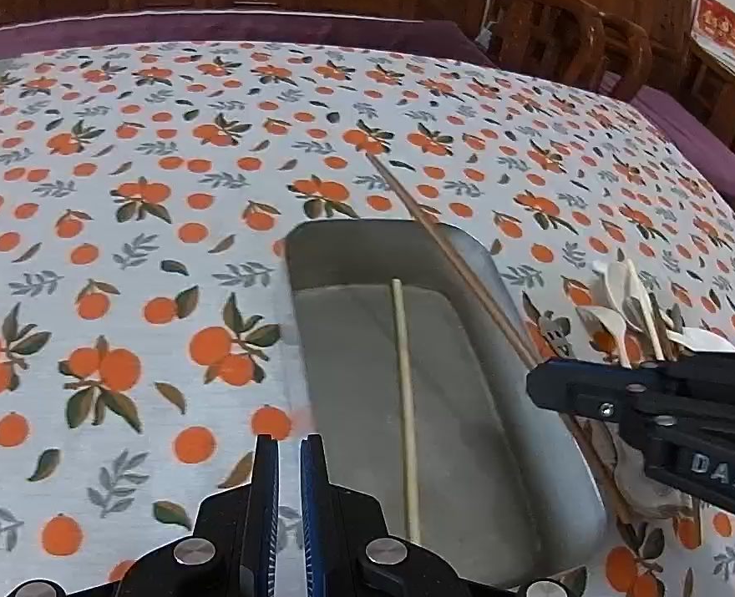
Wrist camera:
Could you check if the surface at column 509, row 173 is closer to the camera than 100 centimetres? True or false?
True
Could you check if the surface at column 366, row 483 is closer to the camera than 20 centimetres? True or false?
False
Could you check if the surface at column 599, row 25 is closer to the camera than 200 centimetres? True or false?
True
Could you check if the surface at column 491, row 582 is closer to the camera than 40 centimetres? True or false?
True
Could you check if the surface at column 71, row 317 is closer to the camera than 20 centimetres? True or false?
False
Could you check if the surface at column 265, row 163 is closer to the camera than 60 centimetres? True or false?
True
